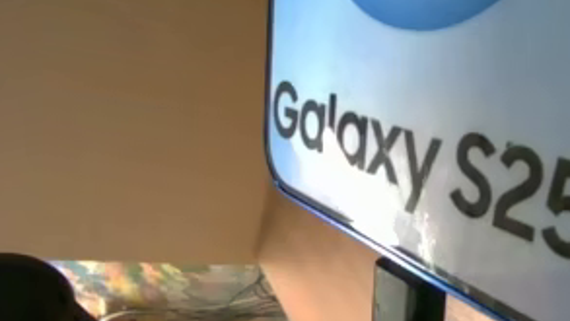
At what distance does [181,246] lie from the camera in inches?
36.56

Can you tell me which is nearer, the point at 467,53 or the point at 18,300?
the point at 467,53

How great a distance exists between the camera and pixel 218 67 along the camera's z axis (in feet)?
2.780

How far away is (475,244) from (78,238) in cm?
88.1

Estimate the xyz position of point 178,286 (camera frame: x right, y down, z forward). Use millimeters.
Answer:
(-425, 524, 2723)

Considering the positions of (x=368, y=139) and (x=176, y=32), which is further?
(x=176, y=32)

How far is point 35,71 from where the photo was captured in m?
0.804

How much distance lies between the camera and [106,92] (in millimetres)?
830

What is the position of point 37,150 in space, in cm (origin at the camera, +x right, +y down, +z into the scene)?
(-29.2, -1.1, 83.9)

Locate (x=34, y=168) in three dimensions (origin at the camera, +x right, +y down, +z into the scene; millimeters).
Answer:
(-299, 11, 846)

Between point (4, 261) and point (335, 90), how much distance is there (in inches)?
10.65

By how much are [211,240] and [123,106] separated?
8.83 inches

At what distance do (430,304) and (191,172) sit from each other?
2.679ft

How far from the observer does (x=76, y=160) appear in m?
0.854

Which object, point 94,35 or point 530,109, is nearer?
point 530,109

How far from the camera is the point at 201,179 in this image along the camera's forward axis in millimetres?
899

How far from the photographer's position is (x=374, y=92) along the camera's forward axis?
0.259 ft

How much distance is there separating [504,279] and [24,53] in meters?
0.809

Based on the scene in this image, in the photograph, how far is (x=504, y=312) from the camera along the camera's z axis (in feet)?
0.200

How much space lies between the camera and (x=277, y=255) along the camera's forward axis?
86.4 centimetres

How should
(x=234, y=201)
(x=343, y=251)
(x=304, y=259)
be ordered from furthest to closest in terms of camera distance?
(x=234, y=201) → (x=304, y=259) → (x=343, y=251)

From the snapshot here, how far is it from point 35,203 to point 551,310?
874mm

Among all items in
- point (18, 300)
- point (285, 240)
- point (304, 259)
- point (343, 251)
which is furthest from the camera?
point (285, 240)
